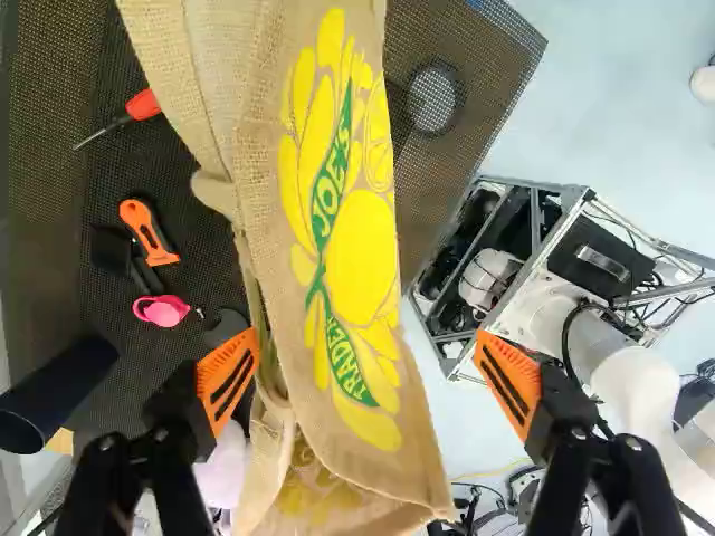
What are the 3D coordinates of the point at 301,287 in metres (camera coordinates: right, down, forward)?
(-0.043, 0.006, 0.175)

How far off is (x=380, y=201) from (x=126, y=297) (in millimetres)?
437

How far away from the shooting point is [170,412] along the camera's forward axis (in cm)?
10.3

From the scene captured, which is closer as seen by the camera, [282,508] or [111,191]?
[282,508]

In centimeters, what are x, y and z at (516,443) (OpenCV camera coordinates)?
(100.1, 110.1, 172.4)

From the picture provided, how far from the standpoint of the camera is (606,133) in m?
1.008

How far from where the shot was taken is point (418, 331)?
1270mm

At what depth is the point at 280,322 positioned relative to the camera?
0.151 metres

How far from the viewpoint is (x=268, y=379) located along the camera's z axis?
17.6 cm

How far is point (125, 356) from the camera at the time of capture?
18.37 inches

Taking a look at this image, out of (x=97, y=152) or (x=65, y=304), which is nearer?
(x=97, y=152)

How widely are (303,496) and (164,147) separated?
44.8 cm

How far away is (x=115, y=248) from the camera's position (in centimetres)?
38.0

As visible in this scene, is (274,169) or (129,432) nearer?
(274,169)

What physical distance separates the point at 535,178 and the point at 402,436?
1179 millimetres

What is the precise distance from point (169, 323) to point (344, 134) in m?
0.408

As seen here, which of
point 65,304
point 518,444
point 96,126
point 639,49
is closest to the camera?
point 96,126

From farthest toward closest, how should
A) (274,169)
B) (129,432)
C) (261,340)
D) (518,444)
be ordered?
(518,444), (129,432), (261,340), (274,169)

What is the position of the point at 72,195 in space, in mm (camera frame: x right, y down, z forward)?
(-410, -115, 355)

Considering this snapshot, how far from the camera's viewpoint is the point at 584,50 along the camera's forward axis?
886 millimetres

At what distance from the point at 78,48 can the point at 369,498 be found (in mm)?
582

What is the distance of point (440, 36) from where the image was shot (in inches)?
12.93

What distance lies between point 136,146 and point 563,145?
51.83 inches
